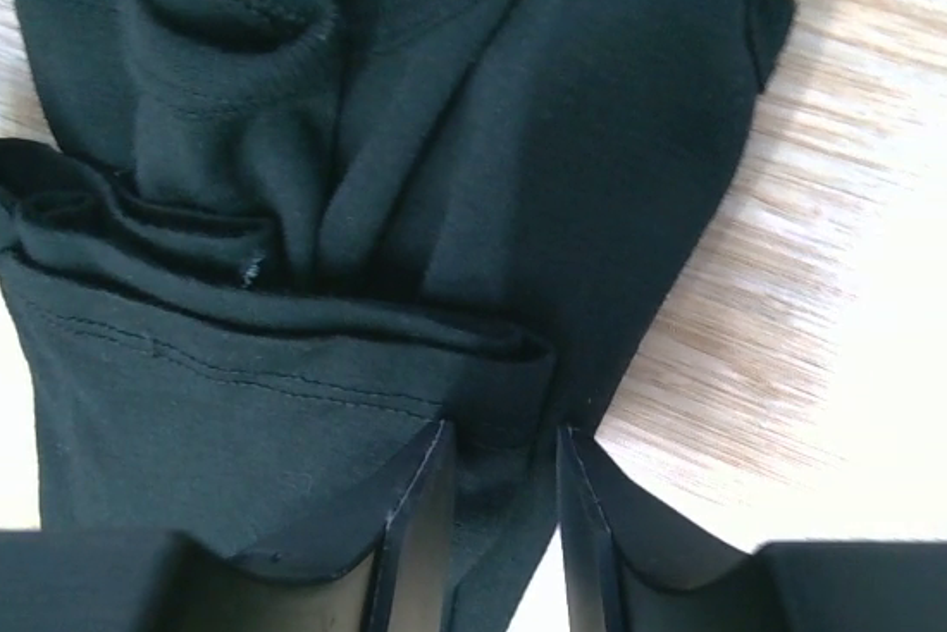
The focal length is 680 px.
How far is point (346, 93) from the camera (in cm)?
13.0
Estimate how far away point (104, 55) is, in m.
0.14
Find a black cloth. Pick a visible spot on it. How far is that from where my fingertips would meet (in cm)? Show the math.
Where the fingertips would meet: pixel (501, 437), depth ≈ 14.9 cm
Black cloth: pixel (364, 193), depth ≈ 13.4 cm
Forward = object depth − fingertip depth = 13.4 − 14.9 = -1.5 cm
Right of the fingertips ≈ -2.7 cm
Down from the fingertips ≈ -5.0 cm
Straight-line distance = √(forward² + right² + down²) = √((-1.5)² + (-2.7)² + (-5.0)²) = 5.9 cm
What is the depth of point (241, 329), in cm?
14.3
